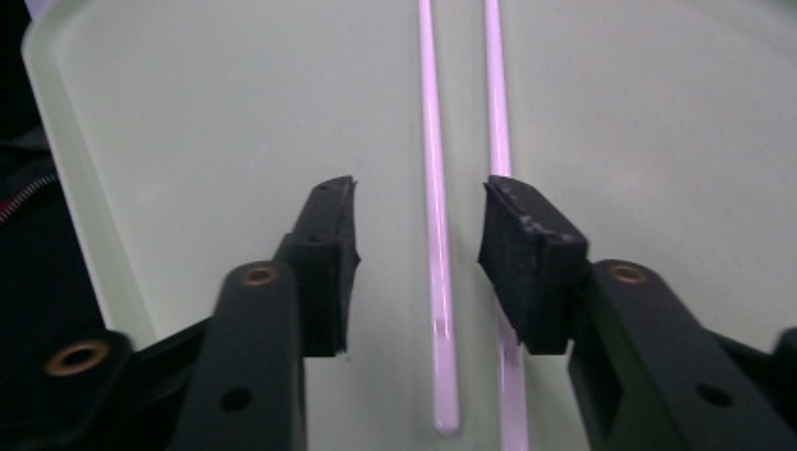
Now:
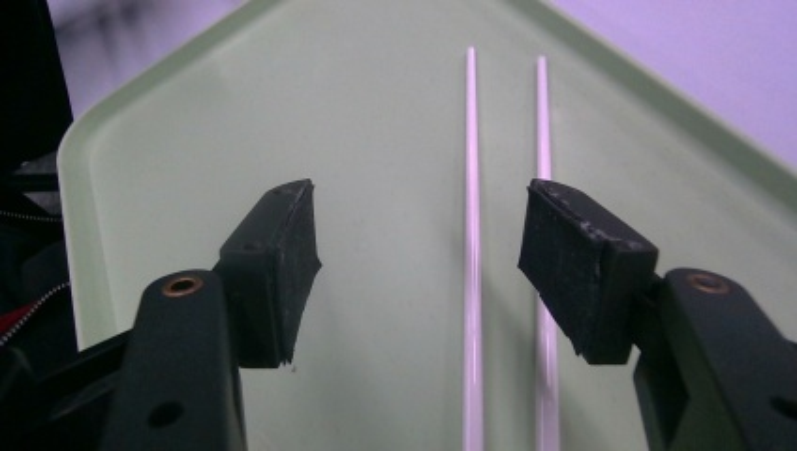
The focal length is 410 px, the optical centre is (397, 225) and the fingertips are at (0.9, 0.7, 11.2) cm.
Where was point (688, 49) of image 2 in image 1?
out of view
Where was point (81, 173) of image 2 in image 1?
[52, 75]
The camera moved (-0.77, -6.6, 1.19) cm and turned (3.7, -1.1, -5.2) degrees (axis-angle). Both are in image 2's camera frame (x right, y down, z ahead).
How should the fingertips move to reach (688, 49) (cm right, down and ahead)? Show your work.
Match in image 1: out of view, so can't triangulate
Depth ≈ 17.6 cm
Right of the camera ≈ 12.7 cm
Down from the camera ≈ -7.6 cm
From the fingertips = (right, down, depth) - fingertips = (12.7, -7.6, 17.6) - (0.9, 0.7, 11.2) = (11.8, -8.3, 6.4) cm
If I closed now, would that point be between the fingertips? no
